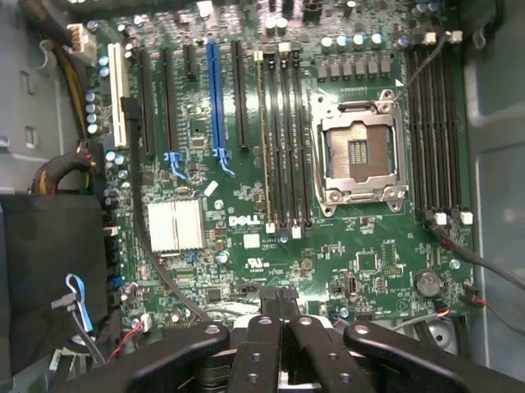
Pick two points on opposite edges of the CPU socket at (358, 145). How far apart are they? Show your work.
Actual span ≈ 8.4 cm
Opposite edges: (355, 102), (362, 202)
Span in the image = √((362 − 355)² + (202 − 102)²) = 100 px
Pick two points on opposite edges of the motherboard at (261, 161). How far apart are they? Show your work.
Actual span ≈ 30.3 cm
Opposite edges: (105, 167), (467, 154)
Span in the image = √((467 − 105)² + (167 − 154)²) = 362 px
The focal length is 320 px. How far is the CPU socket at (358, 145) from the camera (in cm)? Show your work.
Distance = focal length × actual span ÷ span in the image = 320 × 8.4 ÷ 100 = 26.9 cm
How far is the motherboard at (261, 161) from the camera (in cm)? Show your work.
Distance = focal length × actual span ÷ span in the image = 320 × 30.3 ÷ 362 = 26.8 cm
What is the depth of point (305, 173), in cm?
26.9
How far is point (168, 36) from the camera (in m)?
0.28
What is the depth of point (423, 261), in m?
0.27
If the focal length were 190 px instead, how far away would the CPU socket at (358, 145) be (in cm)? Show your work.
Distance = focal length × actual span ÷ span in the image = 190 × 8.4 ÷ 100 = 16.0 cm
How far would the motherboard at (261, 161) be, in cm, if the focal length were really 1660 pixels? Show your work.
Distance = focal length × actual span ÷ span in the image = 1660 × 30.3 ÷ 362 = 138.9 cm
